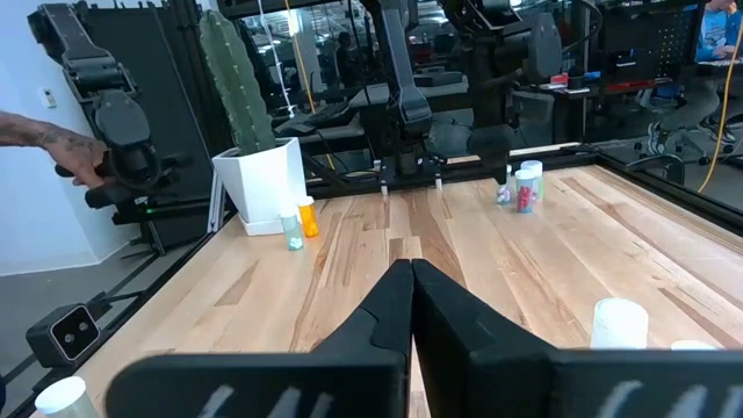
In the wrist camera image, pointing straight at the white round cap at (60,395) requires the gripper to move down.
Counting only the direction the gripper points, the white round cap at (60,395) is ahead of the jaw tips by 4 inches.
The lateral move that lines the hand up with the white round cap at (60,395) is 9 inches to the left.
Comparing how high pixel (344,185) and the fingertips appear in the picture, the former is higher.
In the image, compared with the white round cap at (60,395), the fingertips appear higher.
